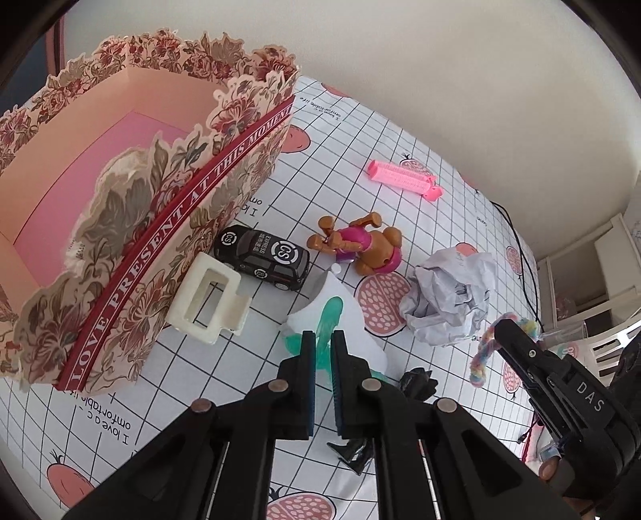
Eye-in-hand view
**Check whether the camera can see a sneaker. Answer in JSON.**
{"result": false}

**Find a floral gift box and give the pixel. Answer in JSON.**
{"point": [168, 208]}

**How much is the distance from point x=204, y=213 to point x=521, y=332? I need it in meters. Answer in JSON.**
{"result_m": 0.217}

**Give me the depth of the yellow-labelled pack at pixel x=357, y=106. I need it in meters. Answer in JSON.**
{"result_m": null}

